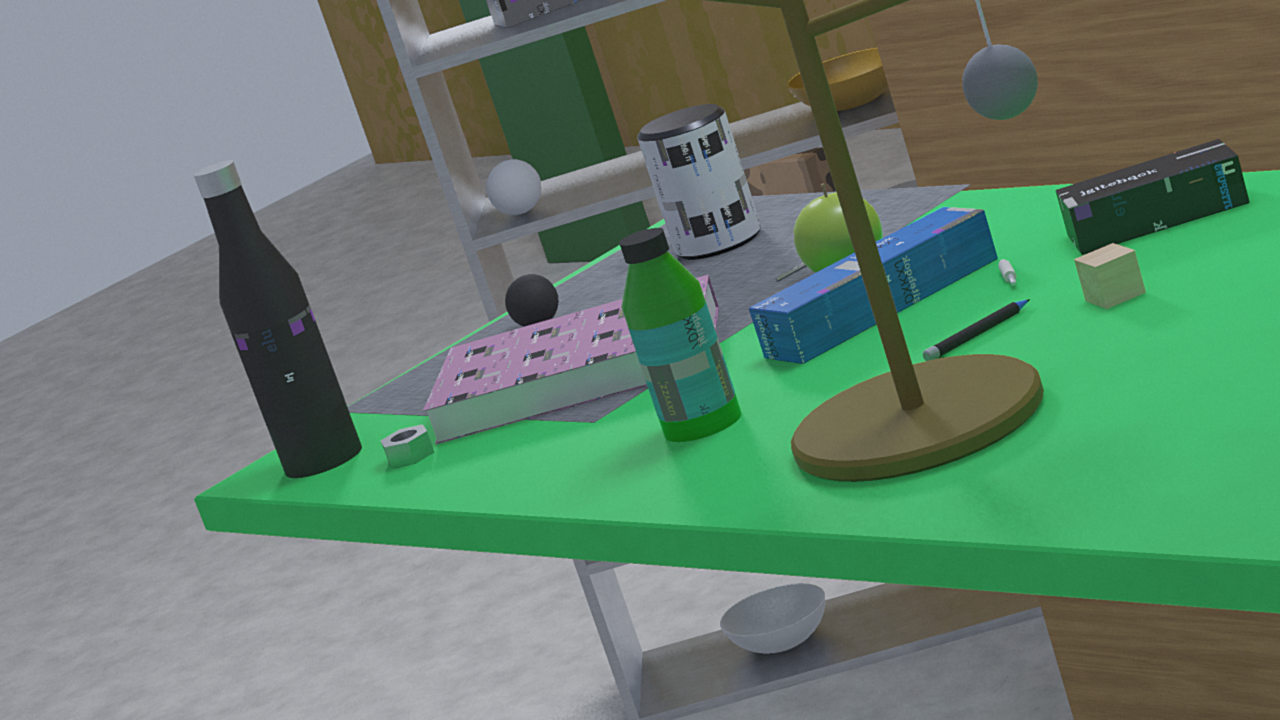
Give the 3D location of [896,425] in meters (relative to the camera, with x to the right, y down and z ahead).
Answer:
(0.154, 0.039, 1.525)

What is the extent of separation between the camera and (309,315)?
1832mm

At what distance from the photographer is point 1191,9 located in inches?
86.25

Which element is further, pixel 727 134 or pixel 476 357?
pixel 727 134

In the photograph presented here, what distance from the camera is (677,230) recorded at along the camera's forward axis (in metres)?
2.06

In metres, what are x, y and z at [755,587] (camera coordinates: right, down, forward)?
(0.160, 0.316, 3.534)

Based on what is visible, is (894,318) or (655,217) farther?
(655,217)

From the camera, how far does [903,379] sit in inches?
60.48

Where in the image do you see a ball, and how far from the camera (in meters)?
[1000, 82], 1.435 meters

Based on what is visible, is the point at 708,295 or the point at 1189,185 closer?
the point at 1189,185

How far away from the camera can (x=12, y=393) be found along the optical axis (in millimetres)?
6011

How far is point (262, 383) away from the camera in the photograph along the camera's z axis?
1828 mm

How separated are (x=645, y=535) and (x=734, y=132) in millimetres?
1639

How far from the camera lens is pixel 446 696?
3.51 m

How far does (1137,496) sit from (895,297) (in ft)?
1.45

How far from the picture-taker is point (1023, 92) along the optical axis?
4.721 feet

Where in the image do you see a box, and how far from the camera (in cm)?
(1152, 196), 175.5 cm

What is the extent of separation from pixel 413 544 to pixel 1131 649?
3.528 ft

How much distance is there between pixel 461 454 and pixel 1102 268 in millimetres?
464
